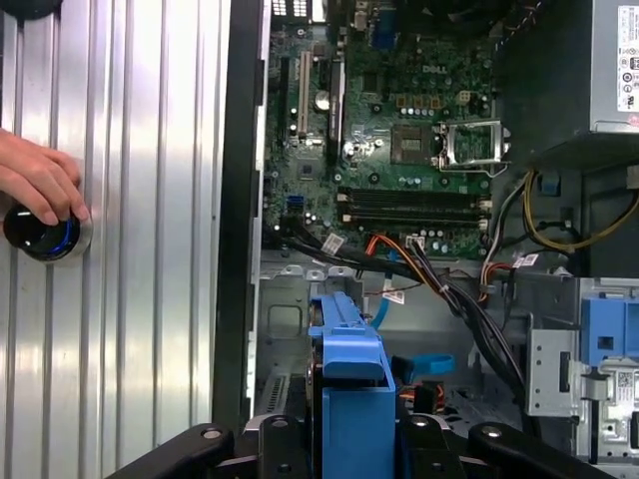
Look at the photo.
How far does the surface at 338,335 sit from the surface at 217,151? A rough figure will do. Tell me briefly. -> Close to 35 centimeters.
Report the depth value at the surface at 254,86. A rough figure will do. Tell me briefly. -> 26 centimeters.
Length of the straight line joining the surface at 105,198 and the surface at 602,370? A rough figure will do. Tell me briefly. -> Just about 48 centimeters.
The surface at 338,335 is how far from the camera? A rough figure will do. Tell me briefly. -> Roughly 13 centimeters.
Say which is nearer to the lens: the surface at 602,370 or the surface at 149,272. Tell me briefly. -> The surface at 602,370 is in front.
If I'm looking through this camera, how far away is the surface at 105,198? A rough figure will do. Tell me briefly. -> It's 43 centimeters away.
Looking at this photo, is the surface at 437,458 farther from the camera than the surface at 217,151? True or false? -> False.
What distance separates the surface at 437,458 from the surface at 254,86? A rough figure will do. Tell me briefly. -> It comes to 24 centimeters.
